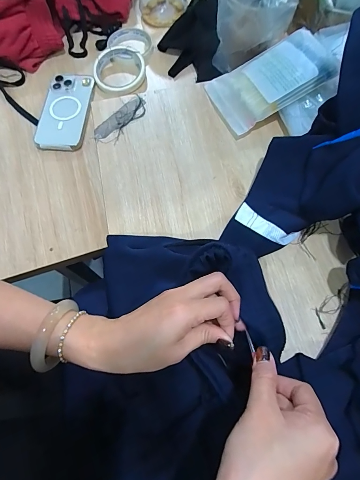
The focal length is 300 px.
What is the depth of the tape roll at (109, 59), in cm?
55.3
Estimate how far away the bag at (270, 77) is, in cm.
45.3
